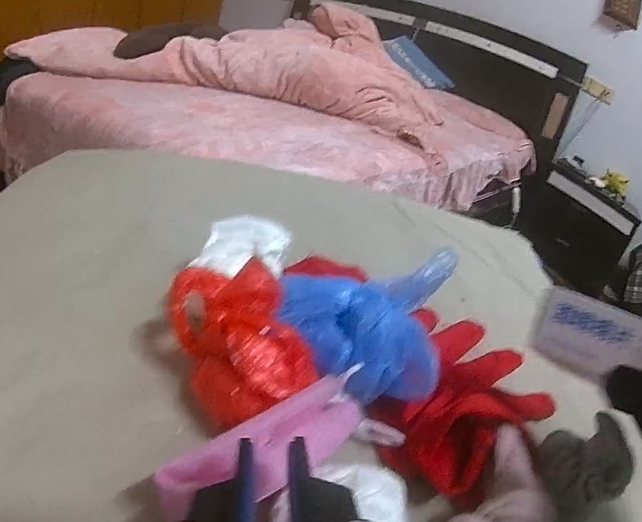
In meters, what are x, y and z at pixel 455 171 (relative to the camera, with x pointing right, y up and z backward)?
(0.381, 0.264, -1.152)

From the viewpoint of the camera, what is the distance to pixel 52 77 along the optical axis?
3.451 ft

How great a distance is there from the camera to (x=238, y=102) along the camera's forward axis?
0.959 meters

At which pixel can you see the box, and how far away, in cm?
(615, 333), 15.3 cm

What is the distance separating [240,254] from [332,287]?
53 mm

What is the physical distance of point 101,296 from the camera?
23.5 centimetres

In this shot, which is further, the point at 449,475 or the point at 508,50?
the point at 508,50

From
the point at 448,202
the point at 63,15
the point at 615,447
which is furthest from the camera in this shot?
the point at 63,15

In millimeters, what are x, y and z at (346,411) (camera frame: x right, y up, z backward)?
(11, -60, -162)

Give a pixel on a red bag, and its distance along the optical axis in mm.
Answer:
(241, 341), 169 mm

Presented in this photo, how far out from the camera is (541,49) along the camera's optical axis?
72.47 inches

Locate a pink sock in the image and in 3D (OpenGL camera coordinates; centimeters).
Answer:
(505,520), at (7.5, -9.5, -13.0)

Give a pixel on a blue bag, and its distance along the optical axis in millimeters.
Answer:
[359,333], 201 millimeters

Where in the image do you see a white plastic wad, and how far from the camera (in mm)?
[374,492], 138 mm

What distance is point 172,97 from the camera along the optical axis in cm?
89.6

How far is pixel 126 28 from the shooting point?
258.9 cm

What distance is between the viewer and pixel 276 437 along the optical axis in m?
0.137

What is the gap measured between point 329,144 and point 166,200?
20.85 inches

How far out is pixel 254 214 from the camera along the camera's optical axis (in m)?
0.367

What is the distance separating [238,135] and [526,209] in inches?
62.85

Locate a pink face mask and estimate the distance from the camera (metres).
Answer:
(269, 431), 0.136 metres

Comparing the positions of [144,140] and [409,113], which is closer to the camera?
[144,140]

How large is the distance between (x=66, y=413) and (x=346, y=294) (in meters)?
0.152
